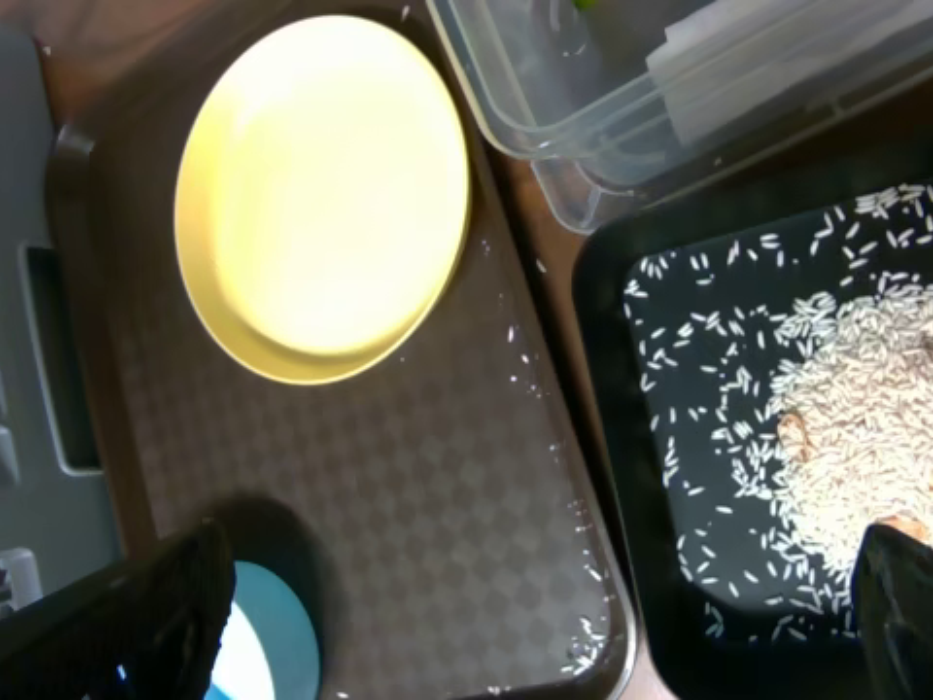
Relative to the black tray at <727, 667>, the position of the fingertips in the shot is higher.
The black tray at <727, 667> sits 20 centimetres from the gripper's fingertips.
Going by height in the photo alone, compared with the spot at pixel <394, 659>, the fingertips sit higher.
